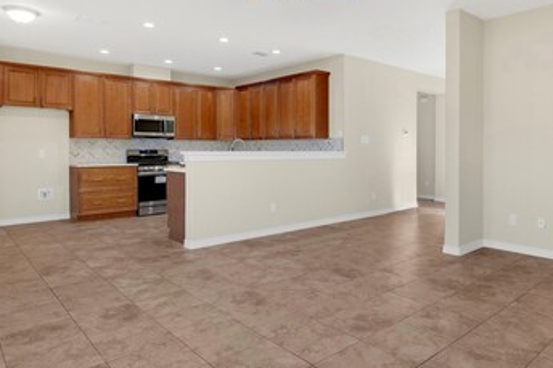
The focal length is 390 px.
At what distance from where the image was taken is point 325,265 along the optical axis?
4.04m

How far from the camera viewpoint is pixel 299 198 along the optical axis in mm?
5850

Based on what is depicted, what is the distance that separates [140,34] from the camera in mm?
5389

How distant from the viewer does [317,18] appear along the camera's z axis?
4.45m

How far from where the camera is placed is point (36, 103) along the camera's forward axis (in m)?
6.45

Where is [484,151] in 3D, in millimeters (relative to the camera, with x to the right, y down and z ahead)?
(2526, -395, 4396)

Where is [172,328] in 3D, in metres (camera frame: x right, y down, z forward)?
(-0.67, 0.96, 2.81)

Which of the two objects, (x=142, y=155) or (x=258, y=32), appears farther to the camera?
(x=142, y=155)

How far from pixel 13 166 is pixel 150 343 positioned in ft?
17.5

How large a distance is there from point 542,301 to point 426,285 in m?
0.89

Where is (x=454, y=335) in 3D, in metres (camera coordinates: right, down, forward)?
(1.17, 0.97, 2.49)

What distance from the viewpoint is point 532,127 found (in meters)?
3.95

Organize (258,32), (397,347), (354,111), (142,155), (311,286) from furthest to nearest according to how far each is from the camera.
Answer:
(142,155), (354,111), (258,32), (311,286), (397,347)

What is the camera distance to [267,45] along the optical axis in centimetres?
578

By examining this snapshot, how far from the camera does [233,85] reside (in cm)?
861

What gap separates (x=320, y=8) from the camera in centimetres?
413

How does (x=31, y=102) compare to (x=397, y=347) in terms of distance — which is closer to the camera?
(x=397, y=347)

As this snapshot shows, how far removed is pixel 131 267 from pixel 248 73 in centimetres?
500

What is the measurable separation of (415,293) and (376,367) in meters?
1.17

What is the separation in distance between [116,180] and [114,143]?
932 mm

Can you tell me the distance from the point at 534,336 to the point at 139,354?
246cm

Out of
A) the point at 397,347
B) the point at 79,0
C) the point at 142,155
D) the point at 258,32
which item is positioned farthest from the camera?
the point at 142,155

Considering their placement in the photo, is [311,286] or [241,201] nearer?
[311,286]
